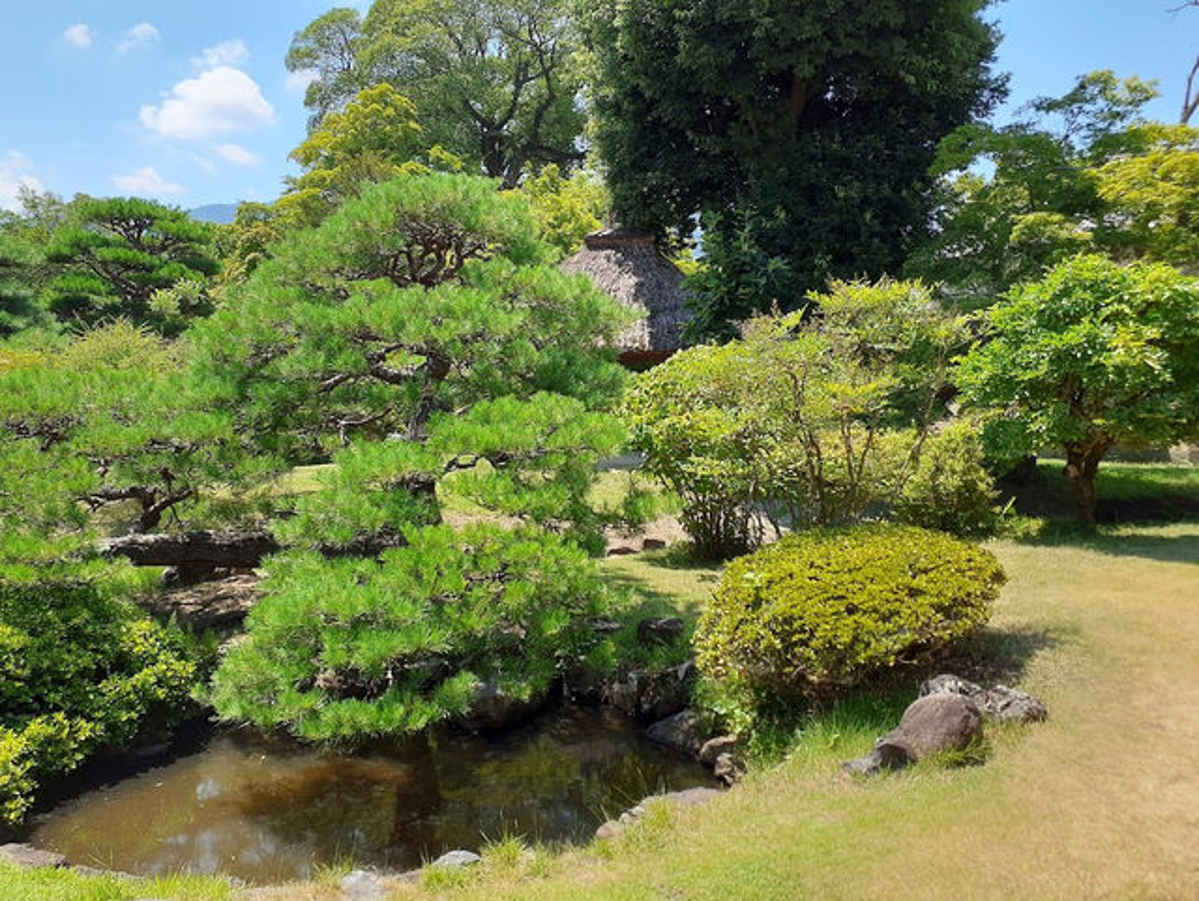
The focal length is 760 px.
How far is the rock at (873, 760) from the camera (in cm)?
427.3
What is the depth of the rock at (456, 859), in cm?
398.8
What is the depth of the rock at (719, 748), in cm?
540.6
